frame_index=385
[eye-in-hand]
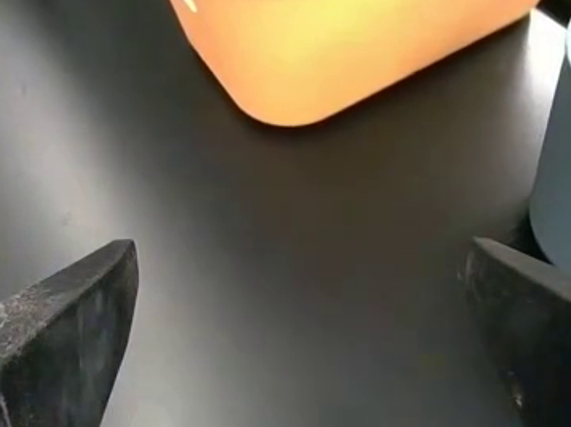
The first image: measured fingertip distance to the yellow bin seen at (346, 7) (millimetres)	173
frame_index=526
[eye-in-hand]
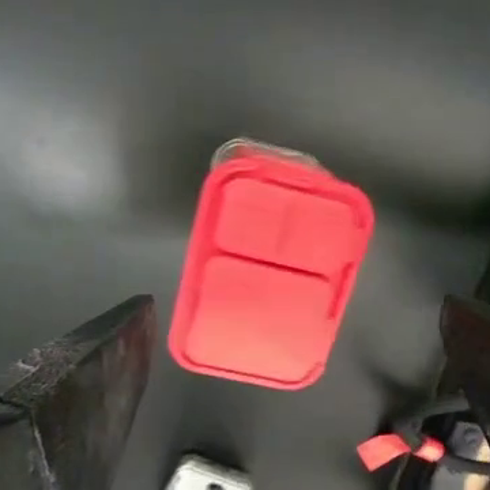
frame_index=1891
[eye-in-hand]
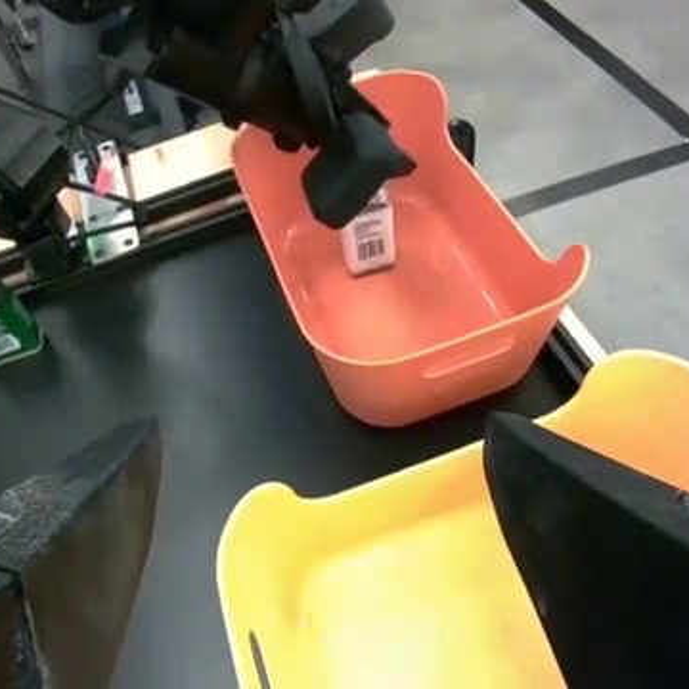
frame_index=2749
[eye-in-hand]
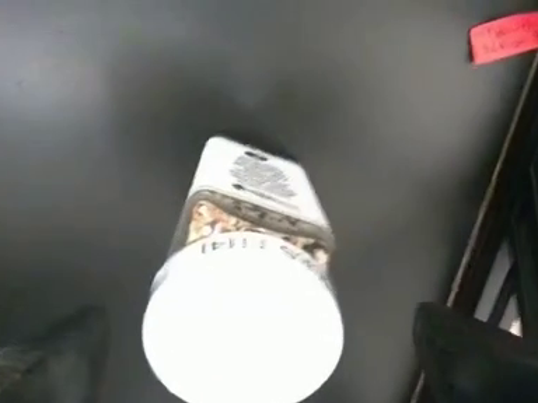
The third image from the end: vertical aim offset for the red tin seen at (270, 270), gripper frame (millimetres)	up 6
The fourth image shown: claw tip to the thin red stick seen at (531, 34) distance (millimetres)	147
